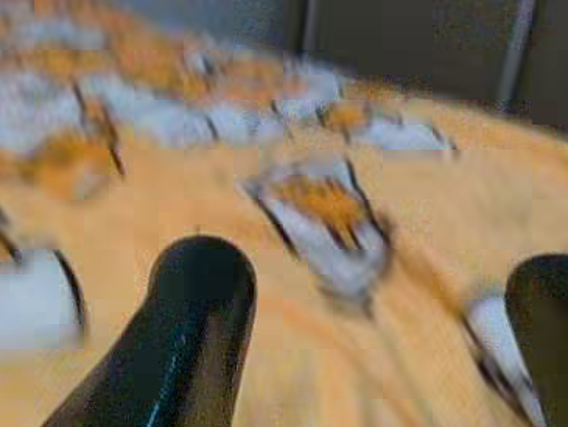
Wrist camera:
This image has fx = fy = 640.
1. Estimate depth: pixel column 492, row 367.
36.5 cm.
2. Of pixel column 181, row 214 and pixel column 291, row 158, which has the smaller depth?
Pixel column 181, row 214.
3. Camera-to-pixel column 84, row 176 range?
50.9 cm.
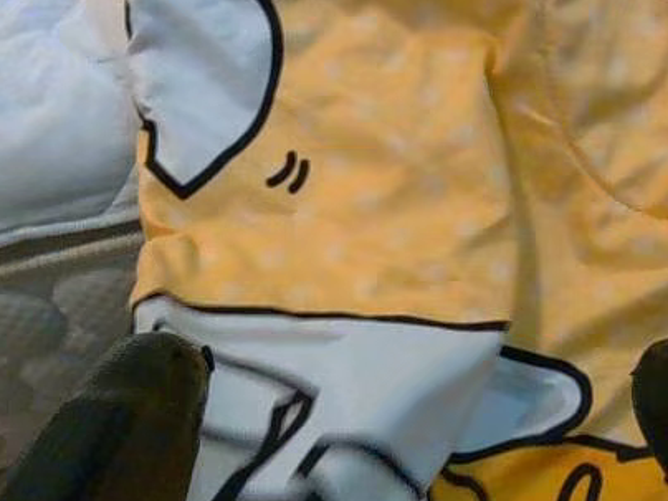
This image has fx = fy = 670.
4. Estimate depth: pixel column 536, row 152.
31.1 cm.
5. Of pixel column 194, row 324 and pixel column 118, row 147, which has the smaller depth?
Pixel column 194, row 324.
6. Camera-to-pixel column 123, row 129 range?
35.4 cm.
